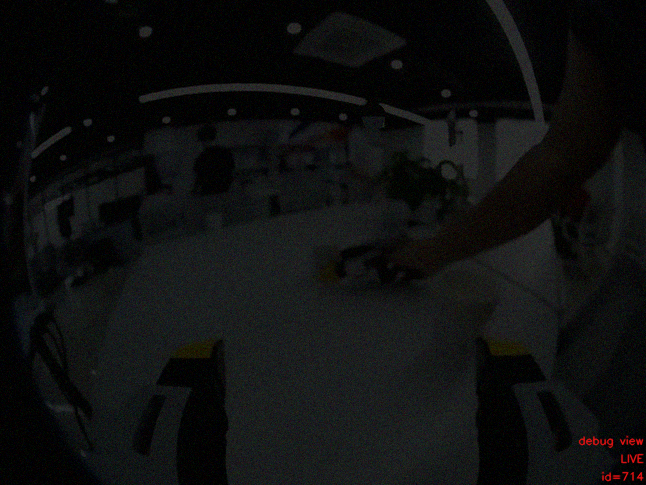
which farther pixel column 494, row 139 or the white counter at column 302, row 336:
Pixel column 494, row 139
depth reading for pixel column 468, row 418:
0.131 m
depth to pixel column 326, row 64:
2.773 m
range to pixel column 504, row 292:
0.324 m
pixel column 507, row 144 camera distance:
3.495 m
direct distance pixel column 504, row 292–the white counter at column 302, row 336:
0.394 m
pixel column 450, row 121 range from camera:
1.690 m
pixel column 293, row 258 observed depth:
0.589 m
